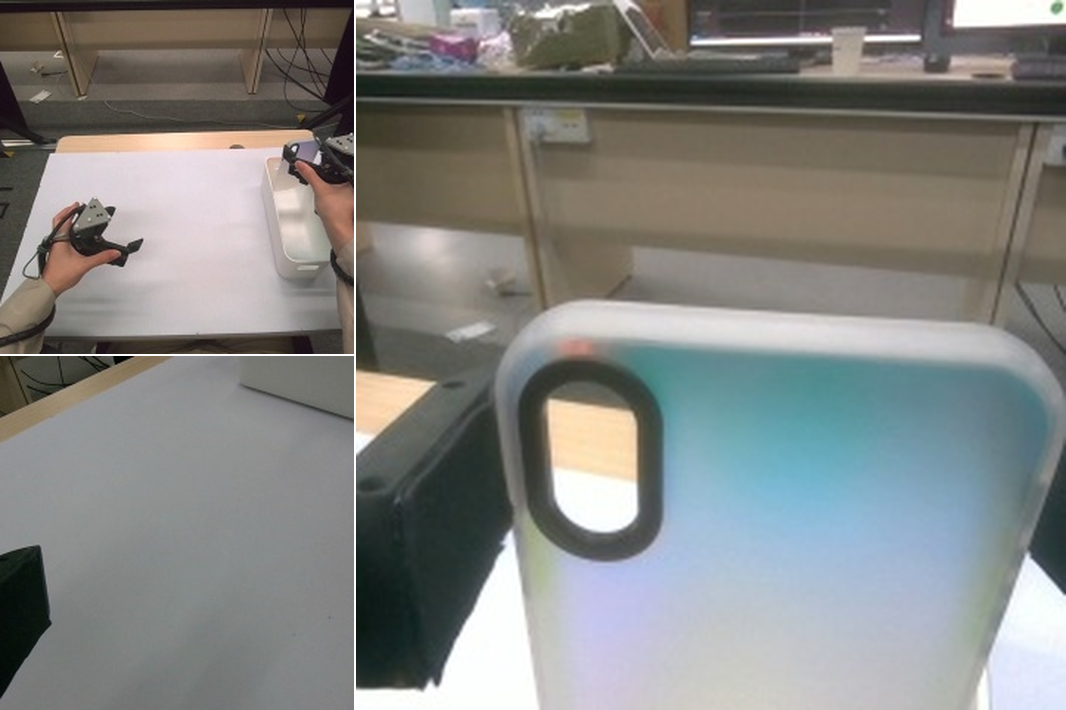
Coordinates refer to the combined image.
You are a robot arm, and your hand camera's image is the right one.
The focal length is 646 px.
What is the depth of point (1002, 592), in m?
0.080
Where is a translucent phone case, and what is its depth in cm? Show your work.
Position in the image: (783, 519)
Opposite edges: (511, 505), (1041, 505)
Size in the image = 1041 - 511 = 530 px
True size: about 6.3 cm
Distance from the camera = focal length * true size / size in the image = 646 * 6.3 / 530 = 7.7 cm
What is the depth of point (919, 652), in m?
0.085
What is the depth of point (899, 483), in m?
0.074
